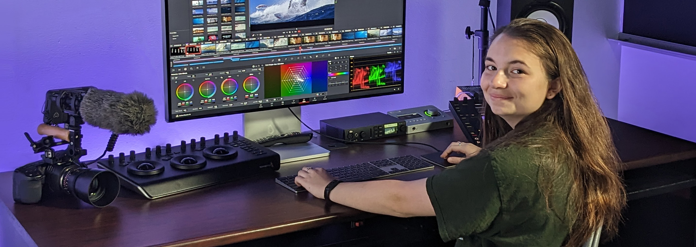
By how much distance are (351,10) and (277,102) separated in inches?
13.0

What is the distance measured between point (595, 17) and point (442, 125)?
144 cm

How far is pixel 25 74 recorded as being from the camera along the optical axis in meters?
2.39

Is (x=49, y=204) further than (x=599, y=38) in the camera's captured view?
No

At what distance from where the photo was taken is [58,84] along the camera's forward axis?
96.1 inches

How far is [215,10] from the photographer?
2.03 m

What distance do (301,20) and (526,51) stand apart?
74 cm

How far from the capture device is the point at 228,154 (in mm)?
1999

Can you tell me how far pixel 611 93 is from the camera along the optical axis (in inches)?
148

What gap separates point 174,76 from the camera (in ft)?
6.61

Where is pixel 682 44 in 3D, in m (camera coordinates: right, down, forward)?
(1.47, -0.35, 3.49)

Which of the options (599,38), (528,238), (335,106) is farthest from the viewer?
(599,38)

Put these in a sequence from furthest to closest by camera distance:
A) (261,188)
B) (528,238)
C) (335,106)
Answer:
1. (335,106)
2. (261,188)
3. (528,238)

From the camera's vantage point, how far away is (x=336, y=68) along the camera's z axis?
226cm

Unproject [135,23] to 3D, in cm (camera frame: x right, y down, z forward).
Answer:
(-67, -31, 252)

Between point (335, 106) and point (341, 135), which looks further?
point (335, 106)

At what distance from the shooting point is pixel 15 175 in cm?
176

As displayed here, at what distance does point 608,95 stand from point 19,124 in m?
2.59

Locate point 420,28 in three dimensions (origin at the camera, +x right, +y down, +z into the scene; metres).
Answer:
(0.28, -0.36, 3.06)

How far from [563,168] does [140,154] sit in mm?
1066

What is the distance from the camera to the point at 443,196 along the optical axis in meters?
1.54

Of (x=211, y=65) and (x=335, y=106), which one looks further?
(x=335, y=106)

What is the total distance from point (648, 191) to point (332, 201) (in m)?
0.93
